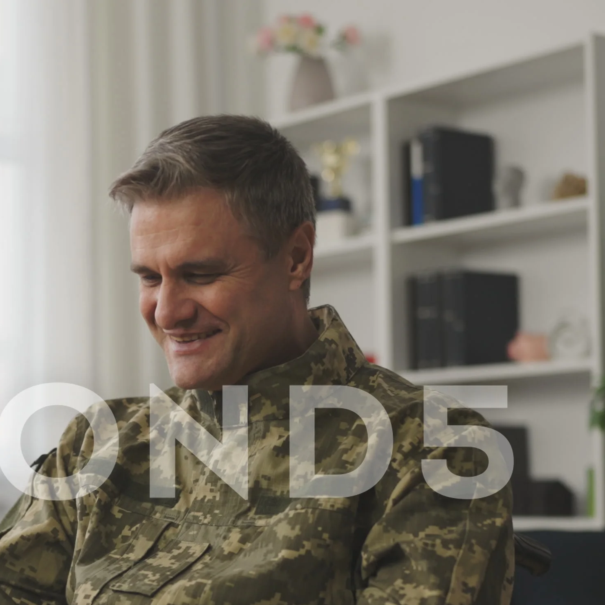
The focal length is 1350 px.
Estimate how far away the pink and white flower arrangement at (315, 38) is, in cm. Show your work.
Opposite edges: (258, 33), (360, 39)
Real span ~ 30.0 cm
Span in pixels = sqrt((360 - 258)**2 + (39 - 33)**2) = 102 px
Distance from the camera = focal length * real span / span in pixels = 1350 * 30.0 / 102 = 397.1 cm
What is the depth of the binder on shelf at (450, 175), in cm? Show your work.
Opposite edges: (447, 126), (447, 219)
Real span ~ 24.2 cm
Span in pixels = 219 - 126 = 93 px
Distance from the camera = focal length * real span / span in pixels = 1350 * 24.2 / 93 = 351.3 cm
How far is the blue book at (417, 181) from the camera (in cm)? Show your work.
Opposite edges: (415, 137), (417, 224)
Real span ~ 23.2 cm
Span in pixels = sqrt((417 - 415)**2 + (224 - 137)**2) = 87 px
Distance from the camera = focal length * real span / span in pixels = 1350 * 23.2 / 87 = 360.0 cm
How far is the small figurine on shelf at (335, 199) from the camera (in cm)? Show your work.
Opposite edges: (334, 141), (334, 241)
Real span ~ 28.5 cm
Span in pixels = 241 - 141 = 100 px
Distance from the camera = focal length * real span / span in pixels = 1350 * 28.5 / 100 = 384.8 cm
